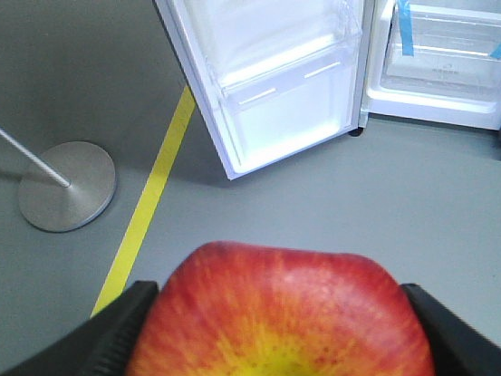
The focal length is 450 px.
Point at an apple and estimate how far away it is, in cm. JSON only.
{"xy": [264, 340], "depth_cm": 8.9}
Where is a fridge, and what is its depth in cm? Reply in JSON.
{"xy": [286, 76], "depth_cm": 85.8}
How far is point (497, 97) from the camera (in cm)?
113.0
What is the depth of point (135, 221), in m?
1.22
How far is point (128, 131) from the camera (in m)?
1.35
